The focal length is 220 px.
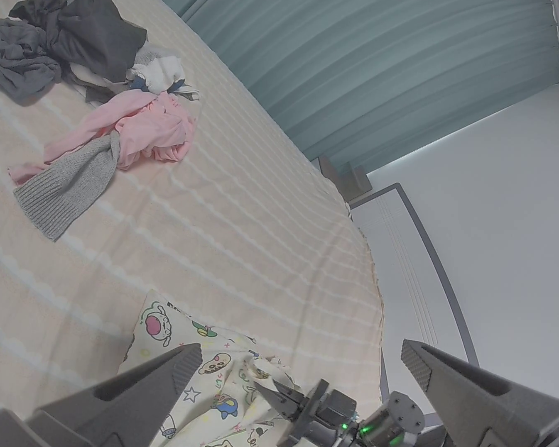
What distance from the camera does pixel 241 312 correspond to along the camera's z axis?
418mm

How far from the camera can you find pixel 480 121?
4.103 feet

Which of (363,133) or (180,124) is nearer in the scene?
(180,124)

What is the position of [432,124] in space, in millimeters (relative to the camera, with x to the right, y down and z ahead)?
(1191, -816, 1374)

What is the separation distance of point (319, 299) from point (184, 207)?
496 millimetres

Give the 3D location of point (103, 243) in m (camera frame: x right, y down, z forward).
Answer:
(-0.259, 0.025, 0.267)

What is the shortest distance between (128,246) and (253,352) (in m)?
0.28

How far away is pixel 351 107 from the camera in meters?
1.37

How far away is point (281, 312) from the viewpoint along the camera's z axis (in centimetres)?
51.1

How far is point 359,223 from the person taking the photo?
1483 mm

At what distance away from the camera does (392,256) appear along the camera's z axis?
1.16 metres

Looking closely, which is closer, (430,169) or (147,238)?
(147,238)

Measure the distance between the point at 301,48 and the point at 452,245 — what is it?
1.46 meters

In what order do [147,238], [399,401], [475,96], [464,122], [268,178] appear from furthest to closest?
1. [464,122]
2. [475,96]
3. [268,178]
4. [147,238]
5. [399,401]

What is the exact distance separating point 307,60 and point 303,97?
0.25 m

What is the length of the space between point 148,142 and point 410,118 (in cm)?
173.6

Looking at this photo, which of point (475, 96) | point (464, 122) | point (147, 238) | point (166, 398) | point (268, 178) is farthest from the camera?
point (464, 122)

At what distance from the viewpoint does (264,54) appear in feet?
3.78

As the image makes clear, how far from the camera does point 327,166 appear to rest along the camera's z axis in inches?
67.80

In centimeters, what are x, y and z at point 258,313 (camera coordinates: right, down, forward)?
(-4.8, 19.9, 45.2)

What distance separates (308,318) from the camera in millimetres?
582

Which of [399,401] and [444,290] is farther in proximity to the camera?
[444,290]

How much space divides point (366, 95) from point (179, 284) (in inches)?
61.63
